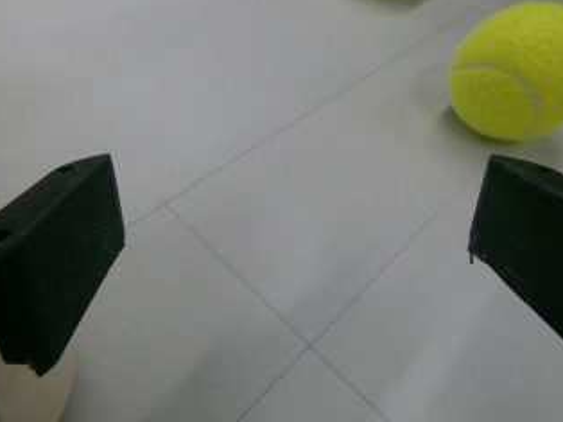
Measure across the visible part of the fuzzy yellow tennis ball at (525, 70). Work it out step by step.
Physical size ≈ 6.1 cm
Endpoints: (490, 17), (560, 123)
Apparent size = √((560 − 490)² + (123 − 17)²) = 127 px
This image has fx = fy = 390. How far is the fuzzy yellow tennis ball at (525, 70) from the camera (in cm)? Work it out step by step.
Depth = focal length × physical size / apparent size = 390 × 6.1 / 127 = 18.7 cm
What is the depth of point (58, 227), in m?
0.070
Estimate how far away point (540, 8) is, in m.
0.179
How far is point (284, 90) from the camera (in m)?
0.239
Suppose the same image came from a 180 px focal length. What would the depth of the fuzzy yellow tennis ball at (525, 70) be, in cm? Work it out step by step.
Depth = focal length × physical size / apparent size = 180 × 6.1 / 127 = 8.6 cm
